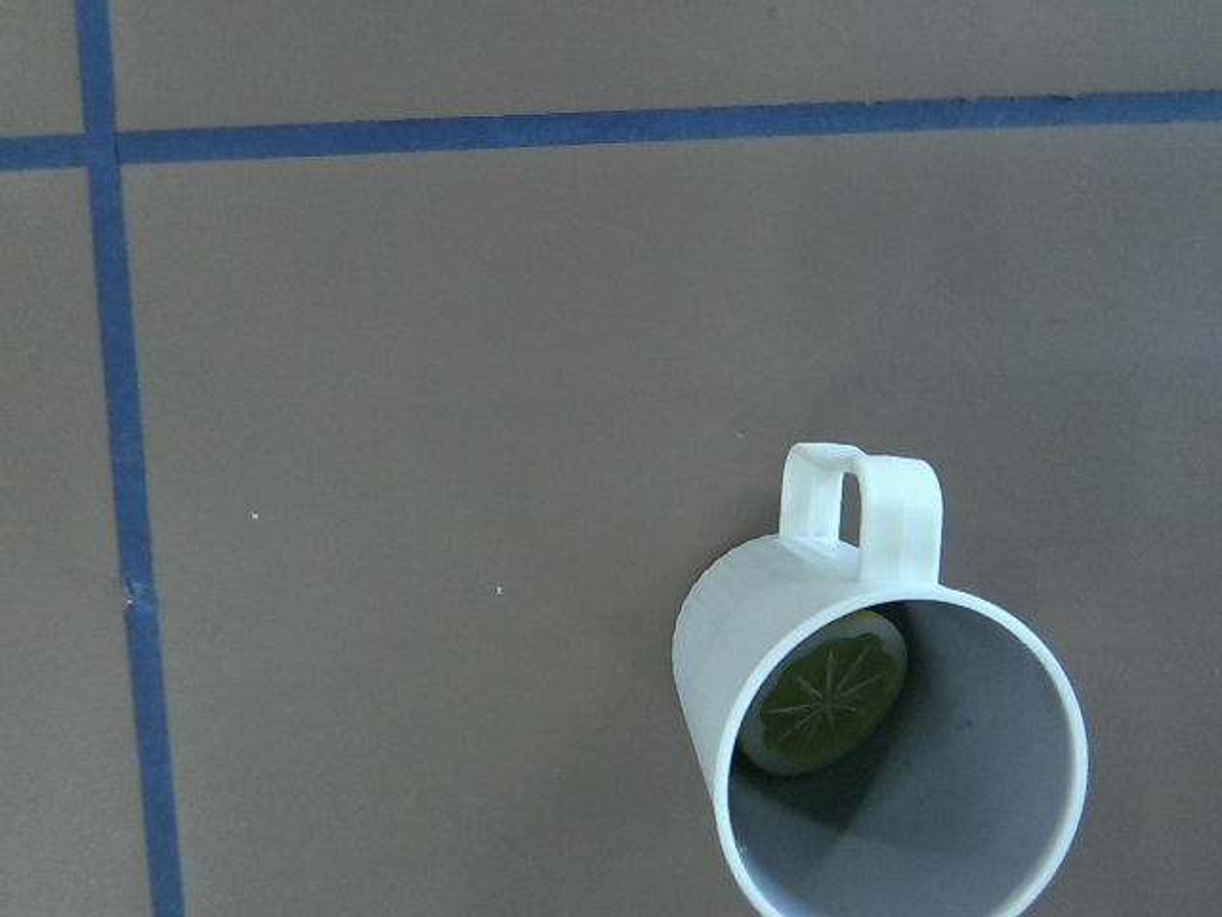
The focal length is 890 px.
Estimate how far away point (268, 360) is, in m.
0.238
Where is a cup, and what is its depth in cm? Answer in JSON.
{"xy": [948, 812], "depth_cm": 22.4}
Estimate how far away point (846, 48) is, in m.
0.241
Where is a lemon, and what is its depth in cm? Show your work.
Position in the image: (833, 688)
Edges: (758, 766), (894, 629)
Span in pixels = √((894 - 758)² + (766 - 629)²) = 193 px
Real span ≈ 5.3 cm
Depth = focal length × real span / span in pixels = 890 × 5.3 / 193 = 24.4 cm
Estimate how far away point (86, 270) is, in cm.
23.4
